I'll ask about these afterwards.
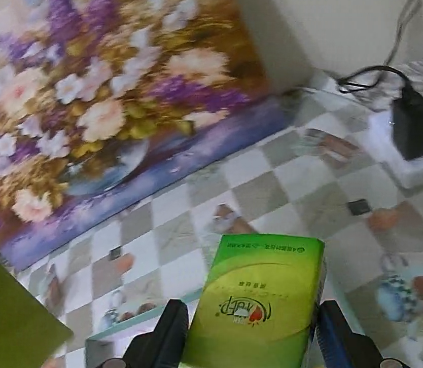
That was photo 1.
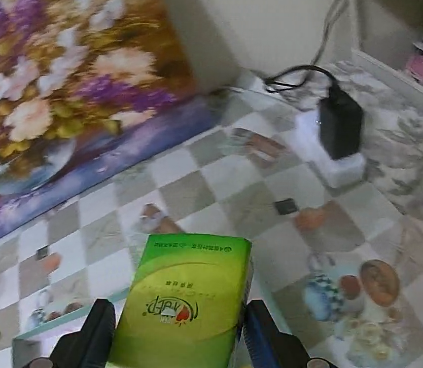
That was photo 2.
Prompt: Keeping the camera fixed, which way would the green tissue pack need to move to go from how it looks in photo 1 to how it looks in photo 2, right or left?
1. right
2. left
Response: 2.

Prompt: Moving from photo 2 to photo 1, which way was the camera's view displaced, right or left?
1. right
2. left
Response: 2.

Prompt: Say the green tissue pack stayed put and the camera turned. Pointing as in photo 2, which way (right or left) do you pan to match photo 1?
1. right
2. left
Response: 2.

